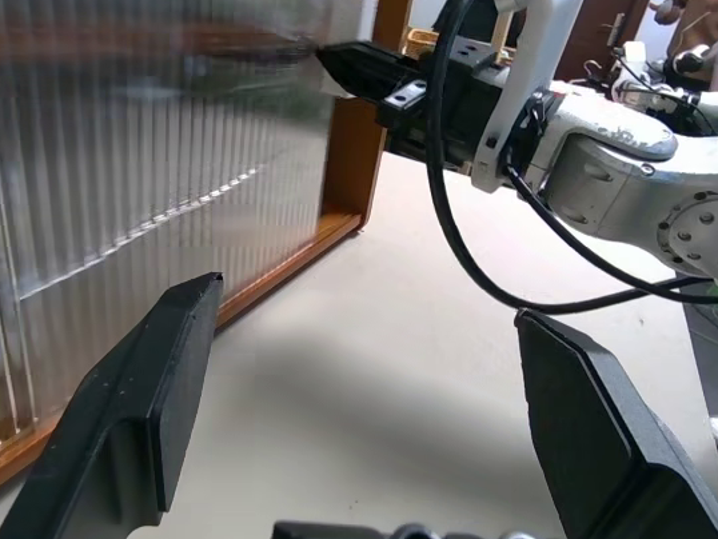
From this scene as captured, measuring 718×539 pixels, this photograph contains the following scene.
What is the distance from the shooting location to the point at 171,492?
0.253 ft

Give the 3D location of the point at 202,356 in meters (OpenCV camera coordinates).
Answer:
(-0.028, 0.015, 0.091)

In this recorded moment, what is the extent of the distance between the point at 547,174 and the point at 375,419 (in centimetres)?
15.5

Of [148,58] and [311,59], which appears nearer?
[148,58]

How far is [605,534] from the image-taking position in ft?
0.25

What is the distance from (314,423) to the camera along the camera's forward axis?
274 millimetres

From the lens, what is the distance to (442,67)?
22.6cm

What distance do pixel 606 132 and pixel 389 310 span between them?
18.7 cm

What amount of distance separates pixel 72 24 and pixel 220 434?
185mm

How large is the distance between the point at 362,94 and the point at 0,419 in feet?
0.76

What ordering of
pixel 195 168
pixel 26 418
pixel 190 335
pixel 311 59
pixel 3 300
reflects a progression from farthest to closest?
pixel 311 59, pixel 195 168, pixel 26 418, pixel 3 300, pixel 190 335

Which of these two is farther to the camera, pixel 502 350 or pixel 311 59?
pixel 502 350

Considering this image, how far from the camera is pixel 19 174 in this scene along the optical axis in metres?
0.16

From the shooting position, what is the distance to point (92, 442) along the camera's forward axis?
0.206ft

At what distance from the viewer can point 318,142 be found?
0.34m

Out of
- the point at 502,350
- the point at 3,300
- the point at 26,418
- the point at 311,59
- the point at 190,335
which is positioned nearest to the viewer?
the point at 190,335

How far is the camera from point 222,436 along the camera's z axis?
0.833 feet

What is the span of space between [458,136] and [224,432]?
188 millimetres

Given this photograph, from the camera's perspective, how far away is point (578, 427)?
0.09m

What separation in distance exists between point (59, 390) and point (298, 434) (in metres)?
0.11

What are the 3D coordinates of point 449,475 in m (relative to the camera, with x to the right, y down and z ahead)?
(0.044, 0.102, 0.261)

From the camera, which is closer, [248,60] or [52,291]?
[52,291]

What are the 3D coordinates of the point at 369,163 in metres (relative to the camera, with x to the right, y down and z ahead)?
(0.008, -0.089, 0.441)
